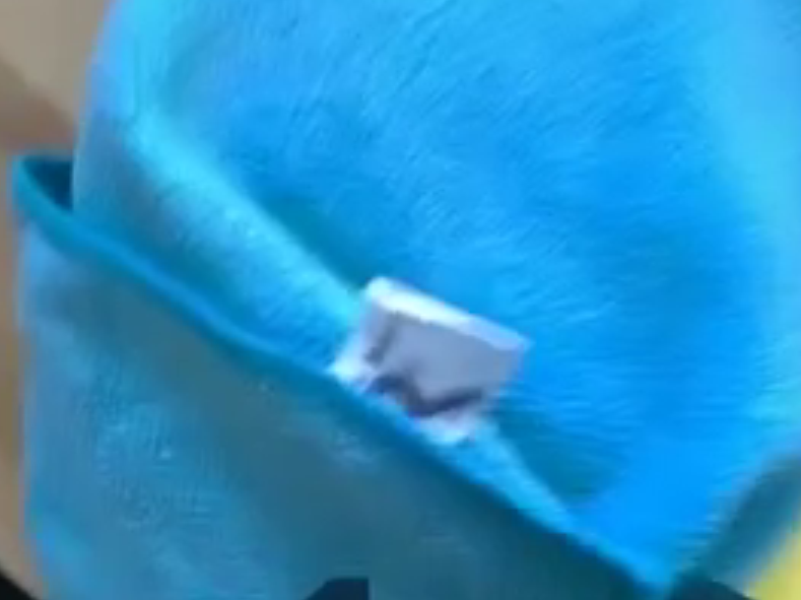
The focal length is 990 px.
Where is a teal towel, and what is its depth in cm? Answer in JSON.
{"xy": [452, 510], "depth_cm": 12.7}
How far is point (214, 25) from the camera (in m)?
0.141
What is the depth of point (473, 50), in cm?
14.5
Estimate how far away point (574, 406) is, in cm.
14.0
